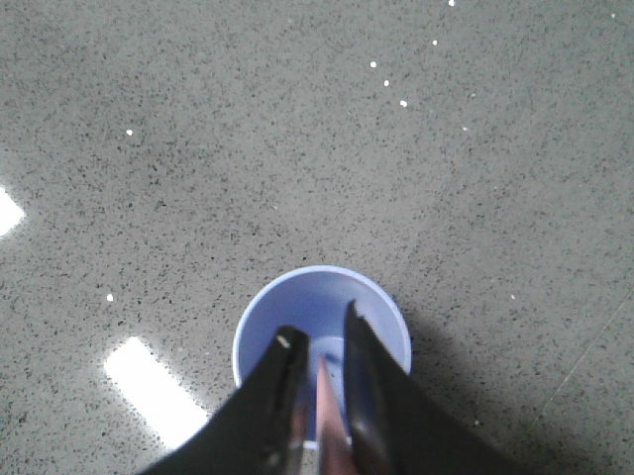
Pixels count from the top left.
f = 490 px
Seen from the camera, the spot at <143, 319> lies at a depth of 337 millimetres.
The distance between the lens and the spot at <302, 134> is 390 millimetres.
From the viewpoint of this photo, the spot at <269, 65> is 419 millimetres away.
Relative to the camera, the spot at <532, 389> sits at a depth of 304 millimetres.
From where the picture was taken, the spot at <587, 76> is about 395 millimetres away.
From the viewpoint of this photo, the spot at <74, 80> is 424 millimetres away.
